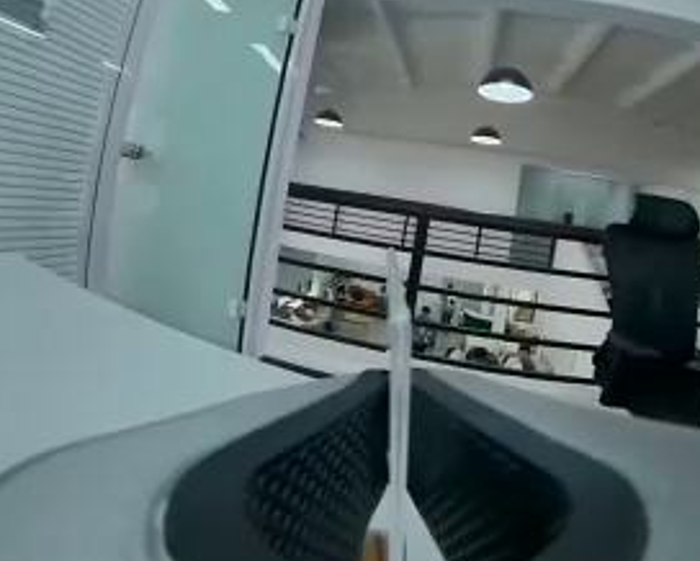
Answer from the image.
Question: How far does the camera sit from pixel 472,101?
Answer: Around 3.97 m.

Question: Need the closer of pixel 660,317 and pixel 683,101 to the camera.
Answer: Pixel 660,317 is nearer the lens.

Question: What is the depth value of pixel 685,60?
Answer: Around 2.71 m.

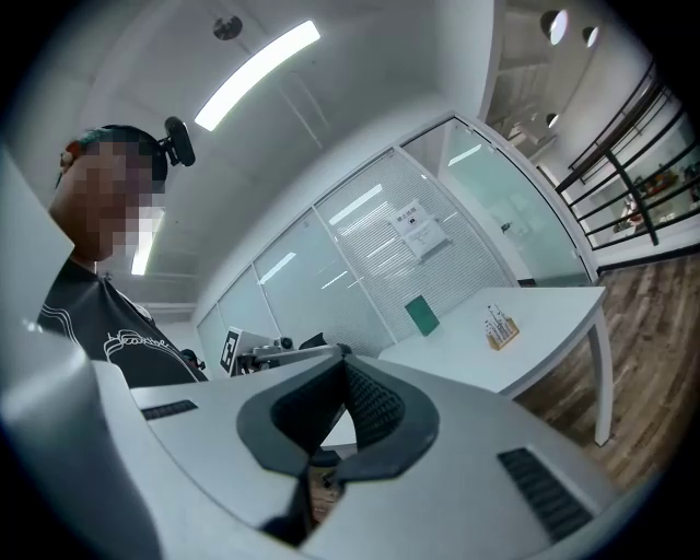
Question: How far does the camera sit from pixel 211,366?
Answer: Around 2.32 m.

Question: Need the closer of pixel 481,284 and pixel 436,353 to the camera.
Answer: Pixel 436,353 is nearer the lens.

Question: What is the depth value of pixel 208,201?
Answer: Around 2.03 m.

